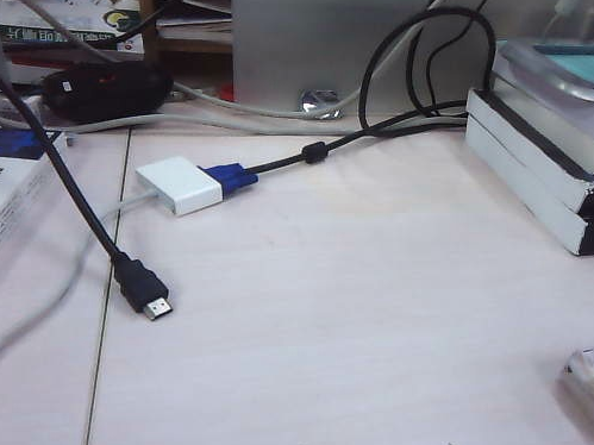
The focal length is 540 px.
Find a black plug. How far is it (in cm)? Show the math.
Pixel: (143, 290)
Opposite edges: (115, 258), (165, 315)
Size in pixels = sqrt((165 - 115)^2 + (315 - 258)^2) = 76 px
Physical size ≈ 4.6 cm
Distance from the camera = focal length * physical size / size in pixels = 540 * 4.6 / 76 = 32.7 cm
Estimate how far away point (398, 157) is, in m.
0.513
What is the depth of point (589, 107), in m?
0.402
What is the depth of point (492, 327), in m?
0.327
